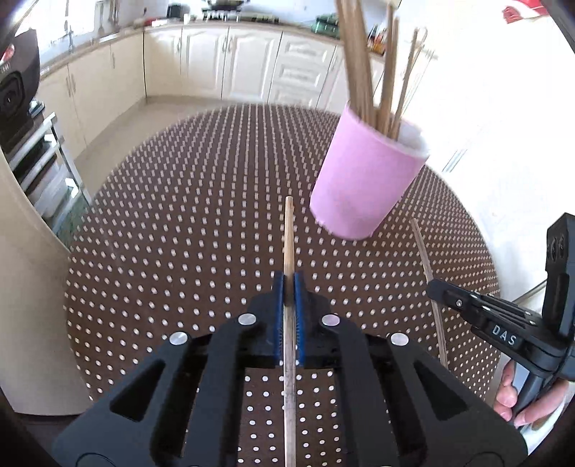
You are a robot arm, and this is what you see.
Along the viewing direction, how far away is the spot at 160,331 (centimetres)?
The depth is 12.9 cm.
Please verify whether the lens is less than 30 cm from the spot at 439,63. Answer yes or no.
No.
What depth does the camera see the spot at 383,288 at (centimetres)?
Depth: 19.1 cm.
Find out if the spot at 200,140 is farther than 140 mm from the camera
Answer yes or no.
Yes.
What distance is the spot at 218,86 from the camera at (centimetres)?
Roughly 153.5 cm from the viewpoint.
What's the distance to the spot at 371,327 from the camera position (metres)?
It's 0.166 m away.
